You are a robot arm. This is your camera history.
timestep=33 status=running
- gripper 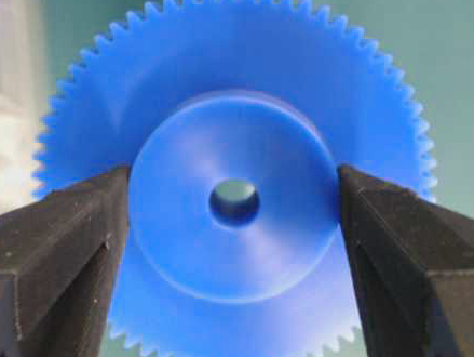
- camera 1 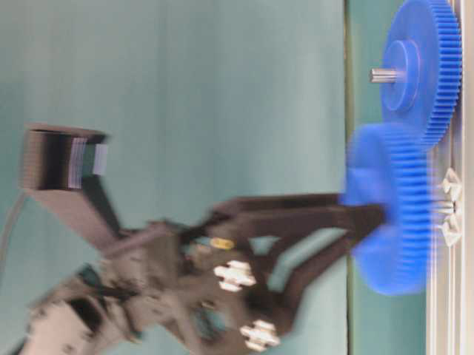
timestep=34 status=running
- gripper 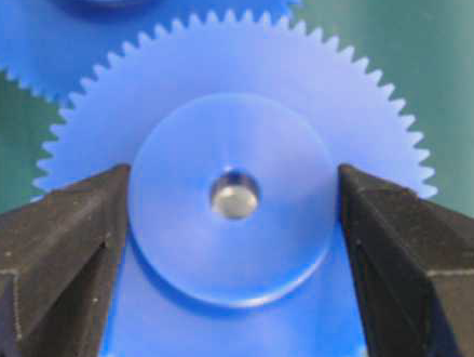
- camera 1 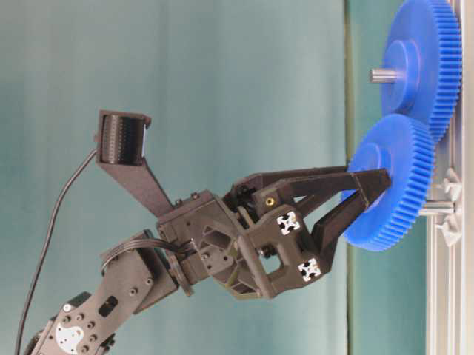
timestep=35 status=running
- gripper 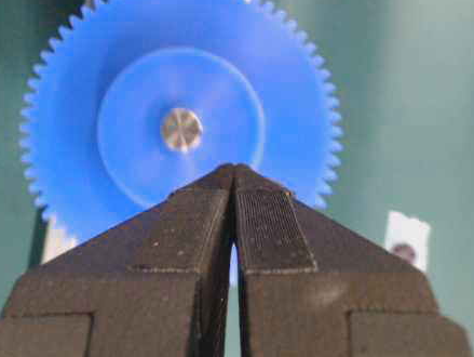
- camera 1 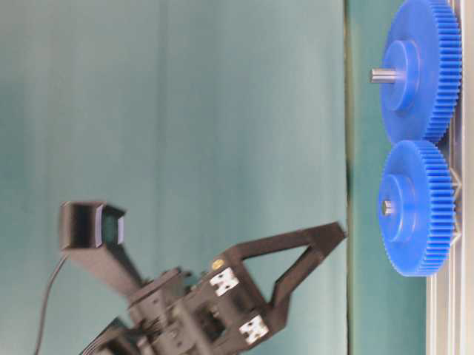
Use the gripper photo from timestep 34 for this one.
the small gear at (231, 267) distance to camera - 14 cm.
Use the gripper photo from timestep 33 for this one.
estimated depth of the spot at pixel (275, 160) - 15 cm.
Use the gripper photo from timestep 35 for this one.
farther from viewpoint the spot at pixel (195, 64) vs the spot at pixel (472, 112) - The spot at pixel (472, 112).
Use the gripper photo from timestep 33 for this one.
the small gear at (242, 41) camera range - 15 cm.
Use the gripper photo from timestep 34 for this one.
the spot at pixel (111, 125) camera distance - 15 cm.
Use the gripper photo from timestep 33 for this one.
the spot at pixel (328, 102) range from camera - 16 cm.
